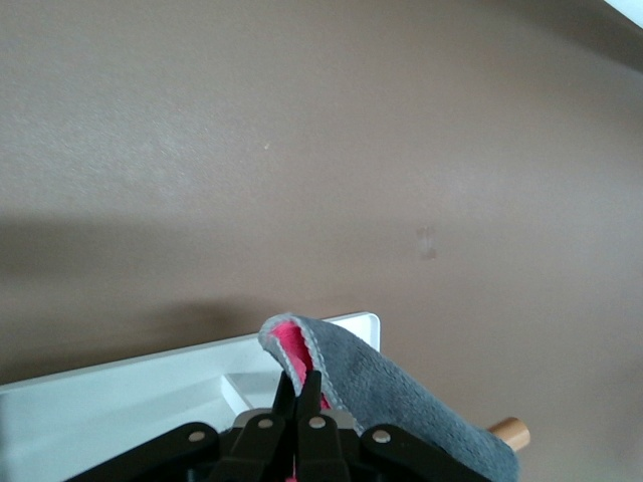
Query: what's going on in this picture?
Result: a black gripper is at a grey and pink fuzzy cloth that hangs over a wooden rod, with a white tray-like thing behind it and a plain beige surface filling the rest.
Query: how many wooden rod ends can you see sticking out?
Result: just one.
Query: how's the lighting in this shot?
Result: it's fairly dim and uneven, with soft shadows on the beige surface.
Query: What's the z-distance of the point at column 204, row 255 from the camera?
Result: Relative to the camera, the point at column 204, row 255 sits at a depth of 9.2 inches.
Query: Camera-to-white tray near column 122, row 403 range?
Result: The white tray near column 122, row 403 has a depth from the camera of 8.5 inches.
Query: The point at column 512, row 255 is it farther from camera than the point at column 210, row 413?
Result: Yes.
Query: Seen from the camera, which is farther off, the cloth near column 402, row 386 or the point at column 52, row 246?
Result: Between the cloth near column 402, row 386 and the point at column 52, row 246, the greater distance from the camera belongs to the point at column 52, row 246.
